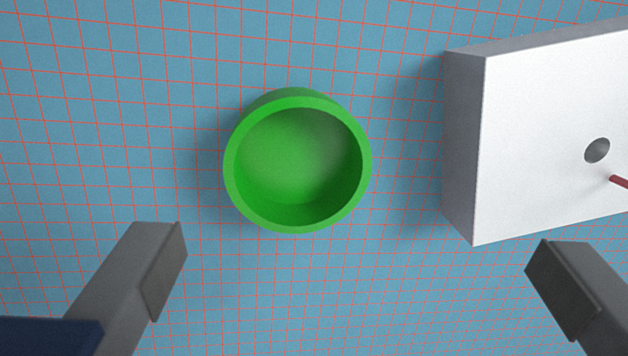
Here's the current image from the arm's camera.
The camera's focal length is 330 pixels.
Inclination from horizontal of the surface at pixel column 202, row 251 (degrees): 0
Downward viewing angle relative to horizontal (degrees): 63
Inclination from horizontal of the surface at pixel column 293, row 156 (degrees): 0
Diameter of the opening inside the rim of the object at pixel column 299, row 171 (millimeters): 59
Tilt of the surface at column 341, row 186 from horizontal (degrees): 87
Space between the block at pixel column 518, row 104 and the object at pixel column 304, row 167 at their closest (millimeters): 49
